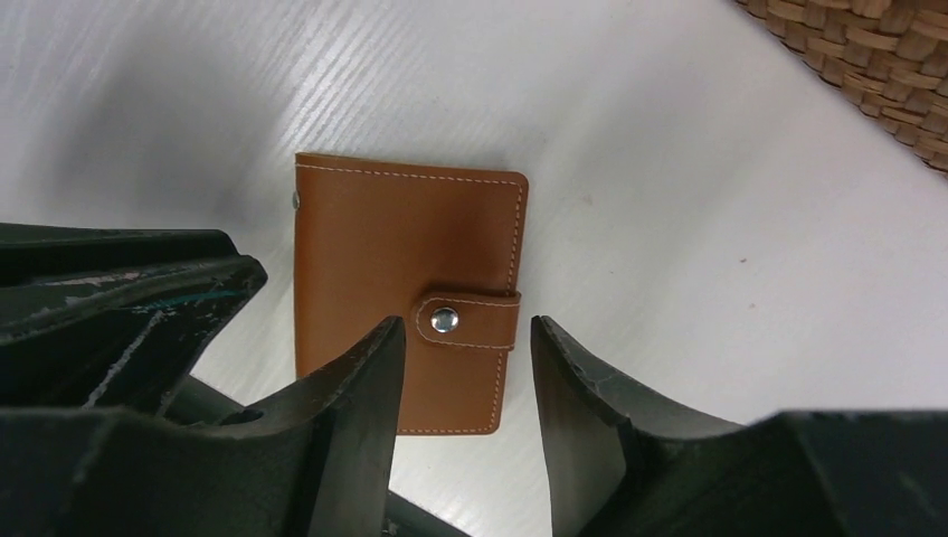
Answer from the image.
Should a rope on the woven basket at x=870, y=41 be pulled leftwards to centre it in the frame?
yes

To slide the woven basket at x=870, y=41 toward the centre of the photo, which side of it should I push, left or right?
right

